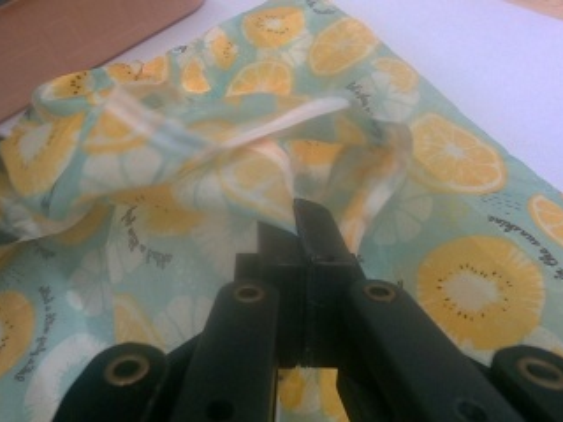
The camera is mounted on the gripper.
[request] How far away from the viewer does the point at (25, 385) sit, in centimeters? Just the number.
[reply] 14.5
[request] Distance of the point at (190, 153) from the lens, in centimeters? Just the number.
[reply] 13.3
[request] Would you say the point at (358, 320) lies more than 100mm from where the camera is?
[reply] no
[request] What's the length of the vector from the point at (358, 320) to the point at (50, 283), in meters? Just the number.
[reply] 0.161
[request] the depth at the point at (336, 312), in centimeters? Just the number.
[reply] 7.8
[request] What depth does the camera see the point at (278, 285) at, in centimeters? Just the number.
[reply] 8.1
